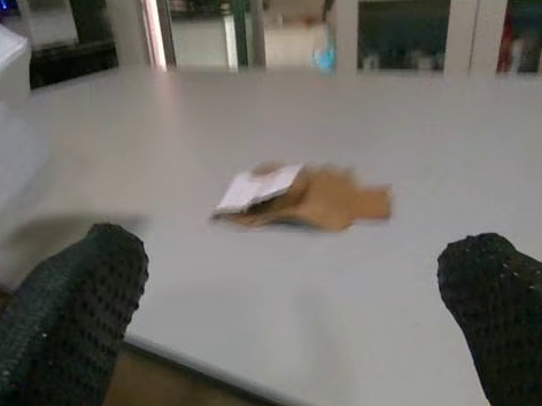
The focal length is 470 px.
the small cardboard scrap near (x=324, y=197) major axis length = 129 mm
the small cardboard scrap near (x=324, y=197) distance to camera = 352 mm
